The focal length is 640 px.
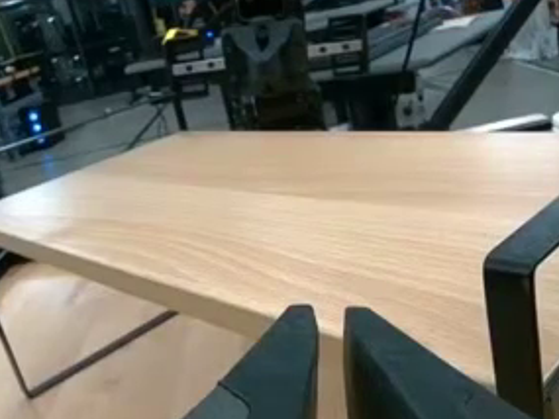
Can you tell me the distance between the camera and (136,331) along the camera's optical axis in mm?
531

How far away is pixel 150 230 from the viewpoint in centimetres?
31.7

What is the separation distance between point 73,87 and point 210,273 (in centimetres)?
529.2

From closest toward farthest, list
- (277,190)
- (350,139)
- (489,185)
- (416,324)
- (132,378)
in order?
(416,324) → (489,185) → (277,190) → (350,139) → (132,378)

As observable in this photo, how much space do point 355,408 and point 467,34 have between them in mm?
1384

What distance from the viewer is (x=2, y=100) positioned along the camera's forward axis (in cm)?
519.8

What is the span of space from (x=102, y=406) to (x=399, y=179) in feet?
0.885

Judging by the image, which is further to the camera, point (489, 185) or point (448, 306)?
point (489, 185)

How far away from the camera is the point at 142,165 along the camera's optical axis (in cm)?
45.9

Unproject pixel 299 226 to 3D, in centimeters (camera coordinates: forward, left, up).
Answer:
(27.8, -0.8, -0.7)

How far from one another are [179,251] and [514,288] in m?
0.164

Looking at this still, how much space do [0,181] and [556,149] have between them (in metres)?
5.050

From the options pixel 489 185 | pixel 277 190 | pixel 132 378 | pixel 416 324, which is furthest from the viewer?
pixel 132 378

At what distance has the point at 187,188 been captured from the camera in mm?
375

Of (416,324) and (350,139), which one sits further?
(350,139)

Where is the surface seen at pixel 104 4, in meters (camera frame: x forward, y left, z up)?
(5.123, 1.407, 1.646)

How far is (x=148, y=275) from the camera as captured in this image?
0.259 meters

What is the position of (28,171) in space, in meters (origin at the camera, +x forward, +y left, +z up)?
(4.927, 1.965, 0.297)

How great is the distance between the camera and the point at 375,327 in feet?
0.320

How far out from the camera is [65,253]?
311 millimetres

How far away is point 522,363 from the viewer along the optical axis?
0.148 metres

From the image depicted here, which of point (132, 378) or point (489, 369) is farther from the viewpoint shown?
point (132, 378)

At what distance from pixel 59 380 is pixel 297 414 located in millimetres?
462
